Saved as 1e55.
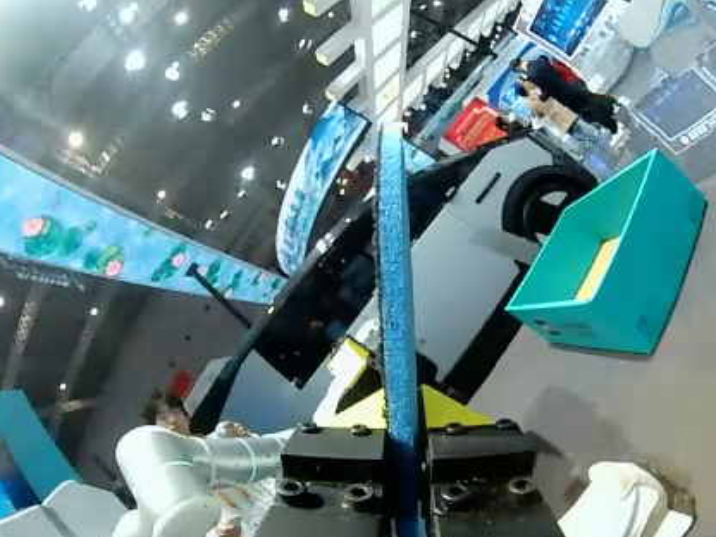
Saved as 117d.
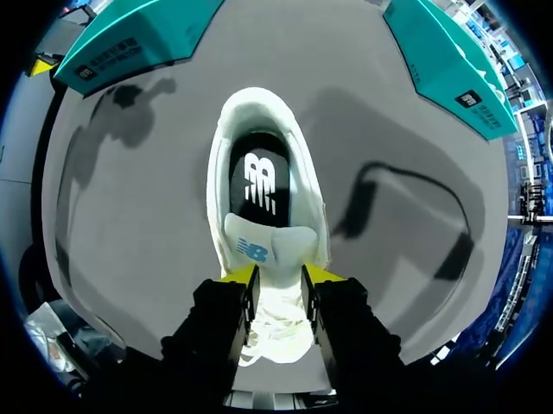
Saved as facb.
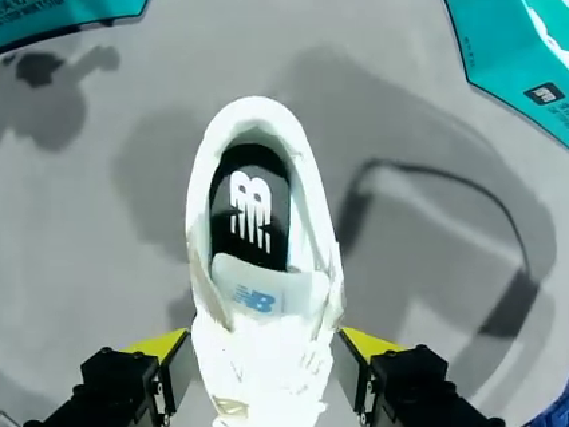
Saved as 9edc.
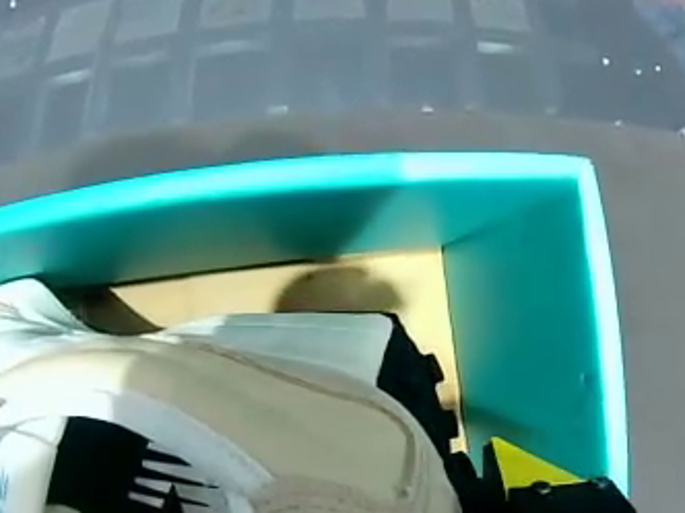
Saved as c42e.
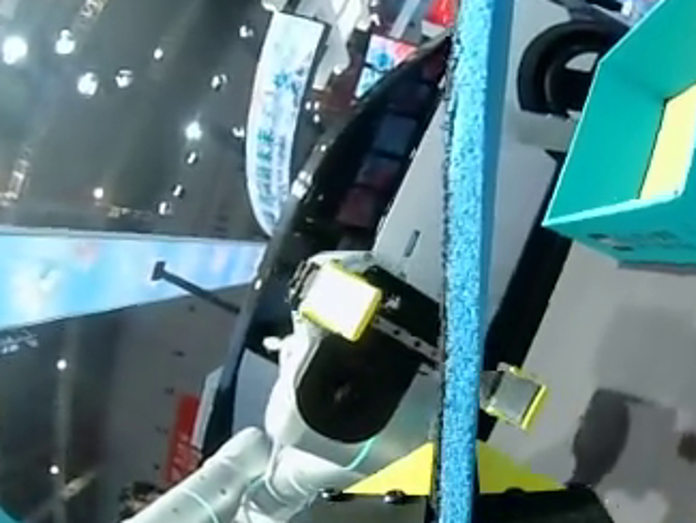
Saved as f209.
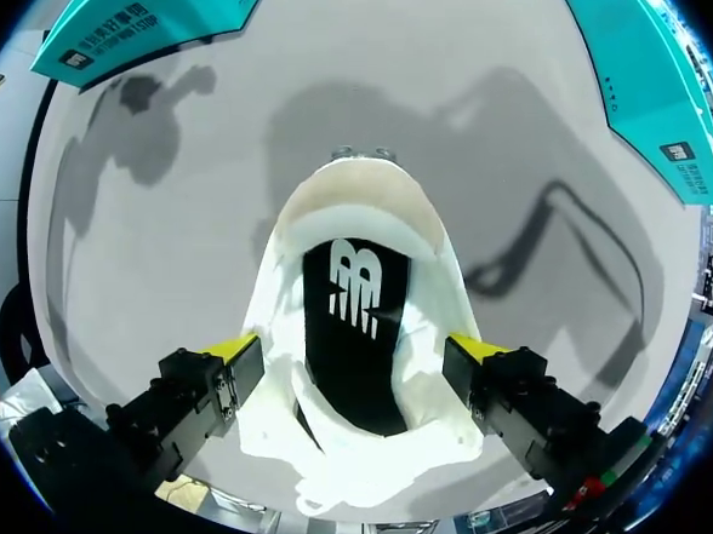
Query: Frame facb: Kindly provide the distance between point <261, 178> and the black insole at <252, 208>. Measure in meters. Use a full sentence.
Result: Taking depth into account, point <261, 178> and the black insole at <252, 208> are 0.02 m apart.
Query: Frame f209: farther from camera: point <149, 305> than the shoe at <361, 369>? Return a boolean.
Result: true
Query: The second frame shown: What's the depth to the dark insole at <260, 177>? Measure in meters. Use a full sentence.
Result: From the lens, the dark insole at <260, 177> is about 0.17 m away.
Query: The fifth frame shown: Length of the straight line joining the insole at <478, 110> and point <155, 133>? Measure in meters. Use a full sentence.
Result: As the crow flies, the insole at <478, 110> to point <155, 133> is 6.94 m.
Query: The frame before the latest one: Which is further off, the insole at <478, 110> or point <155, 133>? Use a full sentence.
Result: Of the insole at <478, 110> and point <155, 133>, the one with the larger depth is point <155, 133>.
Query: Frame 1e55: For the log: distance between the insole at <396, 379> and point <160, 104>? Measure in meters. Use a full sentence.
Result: The real-world distance between the insole at <396, 379> and point <160, 104> is approximately 6.33 m.
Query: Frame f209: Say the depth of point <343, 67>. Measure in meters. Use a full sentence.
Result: By my estimate, point <343, 67> is 0.16 m from the camera.
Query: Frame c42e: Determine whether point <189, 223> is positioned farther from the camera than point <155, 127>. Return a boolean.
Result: true
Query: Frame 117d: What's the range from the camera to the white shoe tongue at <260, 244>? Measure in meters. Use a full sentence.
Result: The estimated depth of the white shoe tongue at <260, 244> from the camera is 0.12 m.
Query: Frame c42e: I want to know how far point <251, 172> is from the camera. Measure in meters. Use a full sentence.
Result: The distance between the lens and point <251, 172> is 7.12 m.
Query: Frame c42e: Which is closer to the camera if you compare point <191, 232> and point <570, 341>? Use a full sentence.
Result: When point <191, 232> and point <570, 341> are compared by distance to the camera, the closer is point <570, 341>.
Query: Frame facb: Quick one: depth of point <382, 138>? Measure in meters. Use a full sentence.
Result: The distance from the camera to point <382, 138> is 0.27 m.
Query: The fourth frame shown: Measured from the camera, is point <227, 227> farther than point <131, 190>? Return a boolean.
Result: true
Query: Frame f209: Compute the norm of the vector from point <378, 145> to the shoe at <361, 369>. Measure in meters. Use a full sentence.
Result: The direct distance between point <378, 145> and the shoe at <361, 369> works out to 0.15 m.
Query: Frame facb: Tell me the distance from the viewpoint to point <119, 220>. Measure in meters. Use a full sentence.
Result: Looking through the camera, point <119, 220> is about 0.23 m away.
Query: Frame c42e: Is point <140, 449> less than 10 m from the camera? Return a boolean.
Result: true
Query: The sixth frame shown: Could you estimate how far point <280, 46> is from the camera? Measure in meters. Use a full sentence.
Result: The distance between the lens and point <280, 46> is 0.15 m.
